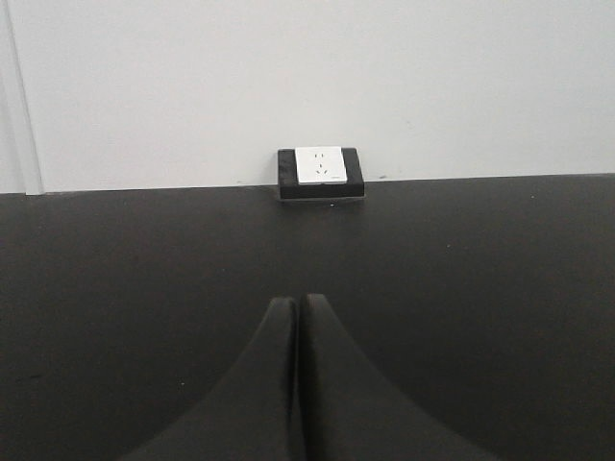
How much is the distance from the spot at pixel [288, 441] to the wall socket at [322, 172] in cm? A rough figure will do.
76 cm

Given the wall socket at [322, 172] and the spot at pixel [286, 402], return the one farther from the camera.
the wall socket at [322, 172]

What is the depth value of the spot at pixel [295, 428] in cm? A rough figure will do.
34 cm

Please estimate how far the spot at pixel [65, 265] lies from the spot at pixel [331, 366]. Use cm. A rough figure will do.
58 cm

